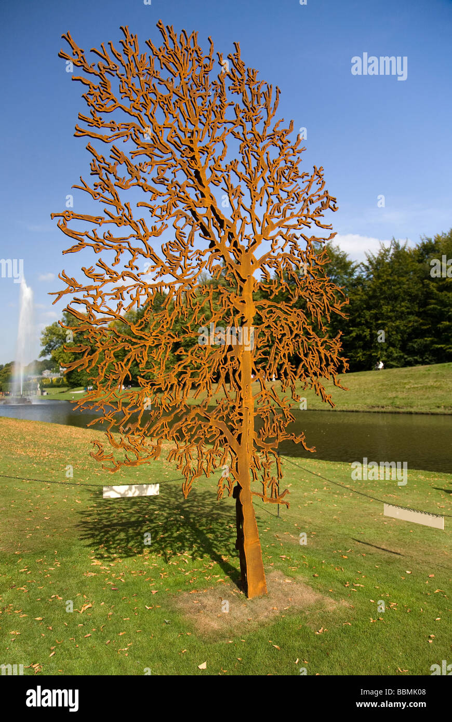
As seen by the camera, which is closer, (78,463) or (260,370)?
(260,370)

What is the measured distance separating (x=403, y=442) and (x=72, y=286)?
60.0 ft

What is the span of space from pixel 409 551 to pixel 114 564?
4637 millimetres

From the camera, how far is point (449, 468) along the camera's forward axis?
14.3m

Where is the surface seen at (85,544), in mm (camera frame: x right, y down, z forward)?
(-2221, 2905, 6941)

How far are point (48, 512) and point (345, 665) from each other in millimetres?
6232

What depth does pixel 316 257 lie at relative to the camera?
20.2 ft

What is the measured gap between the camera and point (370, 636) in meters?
4.65

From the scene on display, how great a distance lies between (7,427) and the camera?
19562 mm

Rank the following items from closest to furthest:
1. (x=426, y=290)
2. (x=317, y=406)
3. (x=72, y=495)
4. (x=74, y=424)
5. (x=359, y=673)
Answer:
(x=359, y=673), (x=72, y=495), (x=74, y=424), (x=317, y=406), (x=426, y=290)

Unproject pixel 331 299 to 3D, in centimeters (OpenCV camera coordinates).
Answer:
(150, -88, 624)

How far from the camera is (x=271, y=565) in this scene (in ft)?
20.8

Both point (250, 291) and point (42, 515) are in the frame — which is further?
point (42, 515)

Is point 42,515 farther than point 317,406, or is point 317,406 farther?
point 317,406

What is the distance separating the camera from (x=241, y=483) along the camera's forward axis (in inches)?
213

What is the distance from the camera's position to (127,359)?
4.68 metres

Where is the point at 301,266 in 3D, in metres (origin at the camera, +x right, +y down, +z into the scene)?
(1.05, -1.32, 6.09)

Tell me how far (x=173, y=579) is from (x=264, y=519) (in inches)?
127

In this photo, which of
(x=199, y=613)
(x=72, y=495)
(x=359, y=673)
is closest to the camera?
(x=359, y=673)

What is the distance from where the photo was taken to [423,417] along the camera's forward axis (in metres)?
27.8

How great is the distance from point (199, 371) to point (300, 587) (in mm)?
3148

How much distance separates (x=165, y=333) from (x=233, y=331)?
0.87 meters

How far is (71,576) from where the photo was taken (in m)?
5.77
